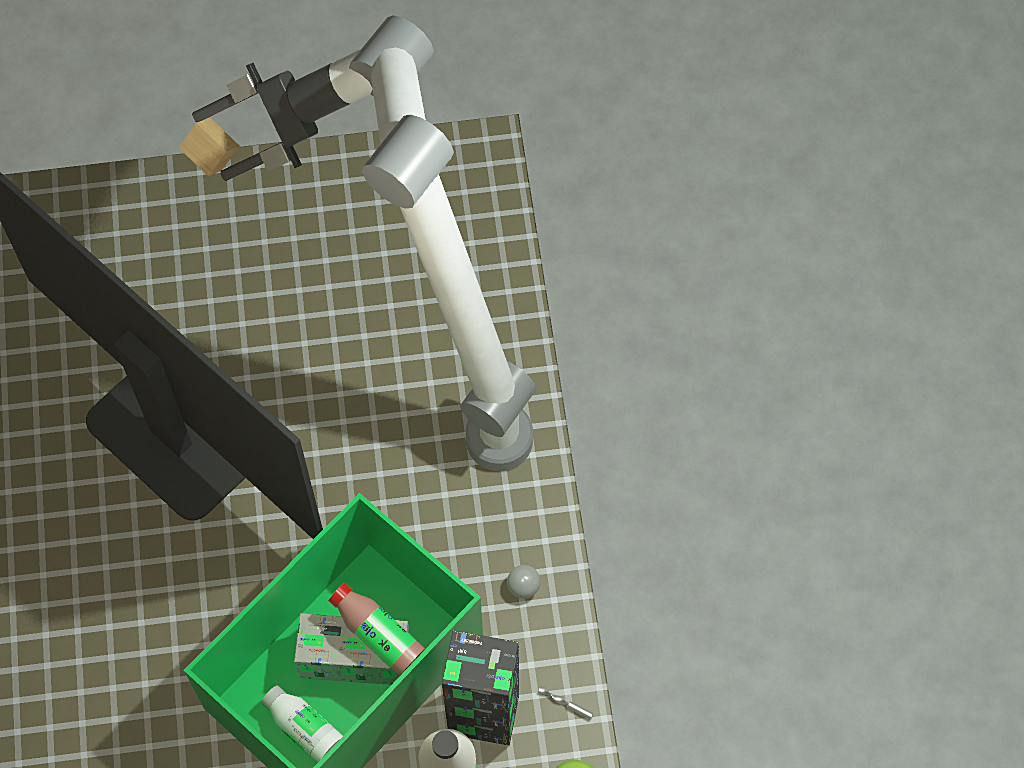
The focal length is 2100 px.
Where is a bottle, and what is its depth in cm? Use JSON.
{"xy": [376, 629], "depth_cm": 252.9}
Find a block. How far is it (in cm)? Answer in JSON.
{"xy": [209, 146], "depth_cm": 250.7}
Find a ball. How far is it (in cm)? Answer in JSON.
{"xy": [523, 581], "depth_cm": 264.6}
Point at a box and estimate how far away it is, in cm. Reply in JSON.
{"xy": [481, 686], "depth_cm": 239.8}
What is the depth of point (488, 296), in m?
2.856
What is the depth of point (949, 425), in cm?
378.5
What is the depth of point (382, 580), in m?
2.688
